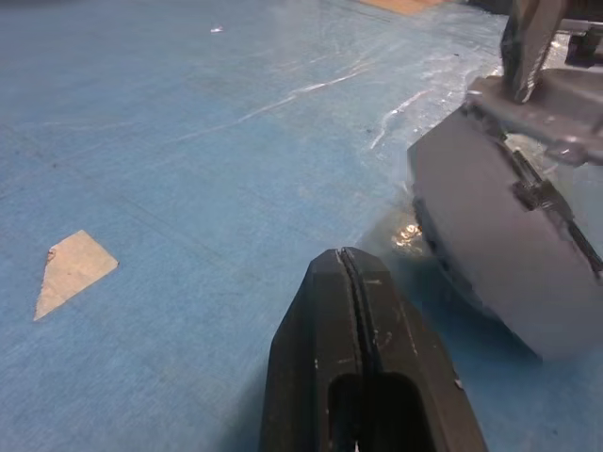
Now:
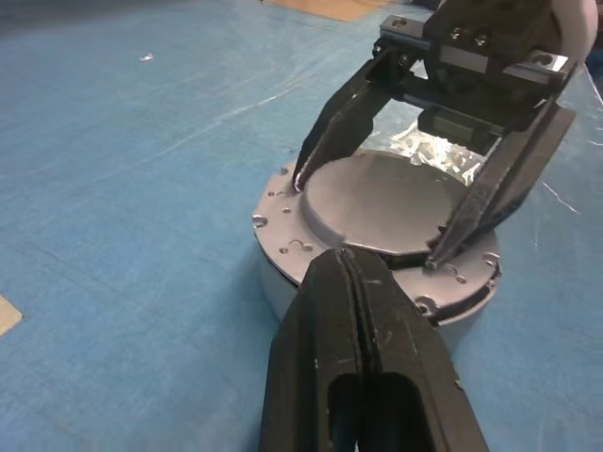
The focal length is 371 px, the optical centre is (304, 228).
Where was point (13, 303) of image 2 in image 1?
[108, 250]
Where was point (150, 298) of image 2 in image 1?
[243, 260]
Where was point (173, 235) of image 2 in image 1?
[259, 201]
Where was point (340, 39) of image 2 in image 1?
[401, 30]
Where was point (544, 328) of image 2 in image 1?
out of view
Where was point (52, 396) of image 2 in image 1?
[155, 346]
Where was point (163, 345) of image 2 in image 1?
[262, 307]
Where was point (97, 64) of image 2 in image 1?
[165, 32]
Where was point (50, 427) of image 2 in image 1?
[157, 376]
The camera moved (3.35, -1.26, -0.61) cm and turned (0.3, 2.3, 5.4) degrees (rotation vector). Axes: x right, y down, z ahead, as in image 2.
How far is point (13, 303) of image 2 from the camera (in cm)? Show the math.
Match in image 1: (108, 250)
Lens distortion: too large to triangulate
Depth by eye ≈ 13.6 cm
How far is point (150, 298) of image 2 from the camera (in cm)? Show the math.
Match in image 1: (243, 260)
Lens distortion: small
Corrected for the turn = (243, 260) rotated by (-0.3, -2.3, -5.4) degrees = (231, 269)
Parallax in x = 231 - 150 = 81 px
Pixels from centre = 231 - 304 = -73 px
Depth = (focal length × move right - pixels from centre × move ahead) / parallax = (371 × 3.35 - (-73) × (-0.61)) / 81 = (1242.85 - 44.53) / 81 = 1198.32 / 81 = 14.8 cm
